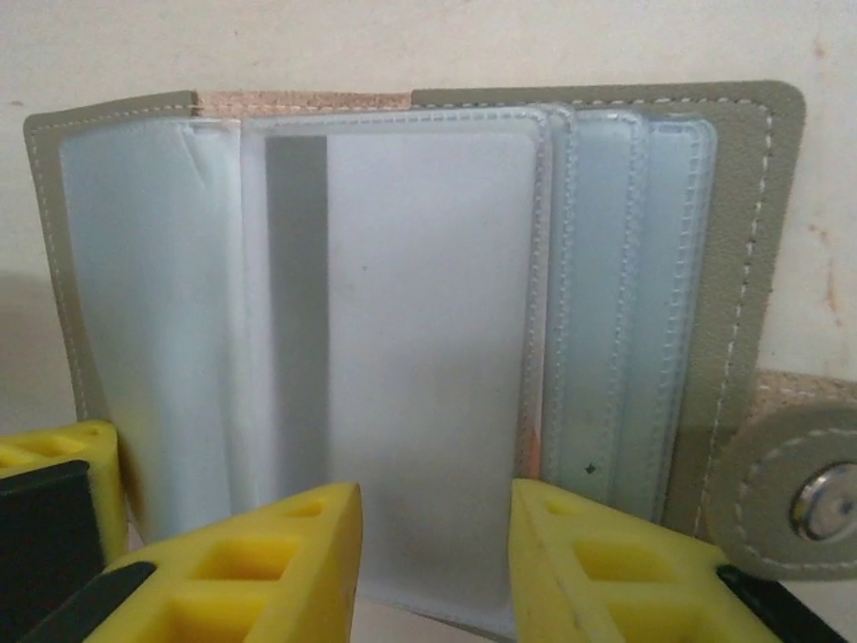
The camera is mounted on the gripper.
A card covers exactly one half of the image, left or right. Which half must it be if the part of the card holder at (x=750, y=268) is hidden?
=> right
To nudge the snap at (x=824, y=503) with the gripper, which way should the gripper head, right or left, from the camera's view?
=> right
